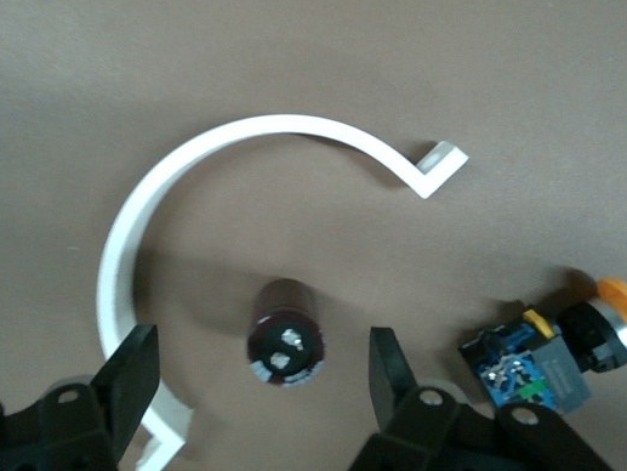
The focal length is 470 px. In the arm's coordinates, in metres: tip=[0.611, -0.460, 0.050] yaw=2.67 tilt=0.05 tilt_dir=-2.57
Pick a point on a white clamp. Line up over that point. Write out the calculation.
White clamp: at (153, 189)
Where the gripper would land: (263, 355)
Error right in the image ≈ -0.044 m
Error up in the image ≈ 0.060 m
Image right, in the arm's axes = (cos(yaw), sin(yaw)) = (cos(2.67), sin(2.67)) = (-0.891, 0.454)
Image up, in the arm's axes = (-sin(yaw), cos(yaw)) = (-0.454, -0.891)
Move = error right × image right + error up × image up = -0.044 × (-0.891, 0.454) + 0.060 × (-0.454, -0.891) = (0.012, -0.073) m
New position = tip + move = (0.611, -0.460) + (0.012, -0.073) = (0.623, -0.533) m
Length of the move = √(0.012² + (-0.073)²) = 0.074 m
Lined up already (within 0.02 m)? 0.074 ≥ 0.02, so no
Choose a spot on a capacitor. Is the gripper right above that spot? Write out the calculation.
Capacitor: at (286, 332)
Where the gripper would land: (263, 355)
Error right in the image ≈ 0.008 m
Error up in the image ≈ 0.008 m
Image right, in the arm's axes = (cos(yaw), sin(yaw)) = (cos(2.67), sin(2.67)) = (-0.891, 0.454)
Image up, in the arm's axes = (-sin(yaw), cos(yaw)) = (-0.454, -0.891)
Move = error right × image right + error up × image up = 0.008 × (-0.891, 0.454) + 0.008 × (-0.454, -0.891) = (-0.011, -0.003) m
New position = tip + move = (0.611, -0.460) + (-0.011, -0.003) = (0.600, -0.463) m
Length of the move = √((-0.011)² + (-0.003)²) = 0.011 m
Lined up (within 0.02 m)? 0.011 < 0.02, so yes
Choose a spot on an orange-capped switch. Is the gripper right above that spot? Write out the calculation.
Orange-capped switch: at (563, 344)
Where the gripper would land: (263, 355)
Error right in the image ≈ 0.121 m
Error up in the image ≈ -0.007 m, after correcting for the viewing angle (in raw pixels, the point is above the landing spot)
Image right, in the arm's axes = (cos(yaw), sin(yaw)) = (cos(2.67), sin(2.67)) = (-0.891, 0.454)
Image up, in the arm's axes = (-sin(yaw), cos(yaw)) = (-0.454, -0.891)
Move = error right × image right + error up × image up = 0.121 × (-0.891, 0.454) + (-0.007) × (-0.454, -0.891) = (-0.105, 0.061) m
New position = tip + move = (0.611, -0.460) + (-0.105, 0.061) = (0.506, -0.399) m
Length of the move = √((-0.105)² + 0.061²) = 0.121 m
Lined up (within 0.02 m)? 0.121 ≥ 0.02, so no
